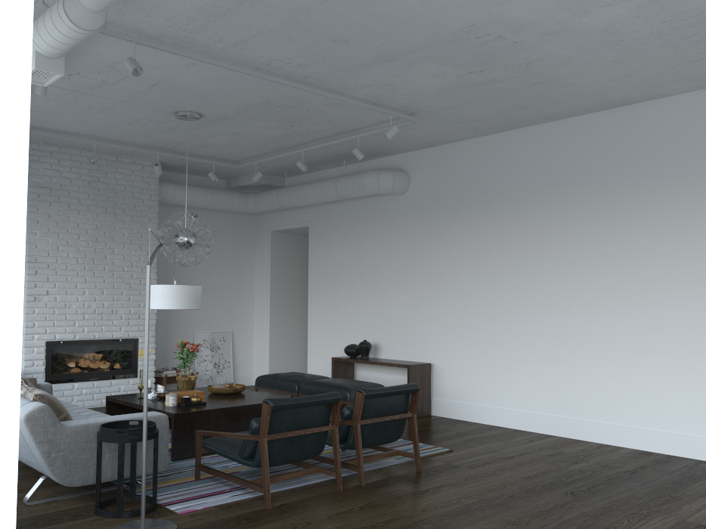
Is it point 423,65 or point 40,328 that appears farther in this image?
point 40,328

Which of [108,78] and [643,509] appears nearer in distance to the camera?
[643,509]

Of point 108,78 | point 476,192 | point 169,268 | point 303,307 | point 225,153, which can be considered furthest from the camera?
point 303,307

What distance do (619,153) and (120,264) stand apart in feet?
19.9

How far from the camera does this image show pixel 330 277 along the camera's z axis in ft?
30.9

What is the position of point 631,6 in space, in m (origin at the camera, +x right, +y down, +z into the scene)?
(1.77, -1.64, 4.27)

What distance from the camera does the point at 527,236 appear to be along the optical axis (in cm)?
713

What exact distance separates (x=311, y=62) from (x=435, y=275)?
349cm

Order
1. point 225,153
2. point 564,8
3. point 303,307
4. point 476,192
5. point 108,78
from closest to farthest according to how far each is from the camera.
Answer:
point 564,8 → point 108,78 → point 476,192 → point 225,153 → point 303,307

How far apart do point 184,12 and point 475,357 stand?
4851mm

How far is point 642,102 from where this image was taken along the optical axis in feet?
20.6

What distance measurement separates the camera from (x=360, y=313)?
8936mm

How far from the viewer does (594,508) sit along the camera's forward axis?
4394 mm

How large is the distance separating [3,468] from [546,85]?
514 cm

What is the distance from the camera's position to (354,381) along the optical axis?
7288 millimetres

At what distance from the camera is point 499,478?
511cm

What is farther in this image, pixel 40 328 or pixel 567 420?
pixel 40 328

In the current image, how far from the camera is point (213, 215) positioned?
10.3 meters

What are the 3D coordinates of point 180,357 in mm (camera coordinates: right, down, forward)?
(-1687, 912, 6537)

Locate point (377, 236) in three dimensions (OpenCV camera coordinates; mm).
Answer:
(321, -371, 8775)

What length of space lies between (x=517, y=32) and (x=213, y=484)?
152 inches

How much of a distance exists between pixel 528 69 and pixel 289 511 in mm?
3825

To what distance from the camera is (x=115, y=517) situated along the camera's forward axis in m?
4.10
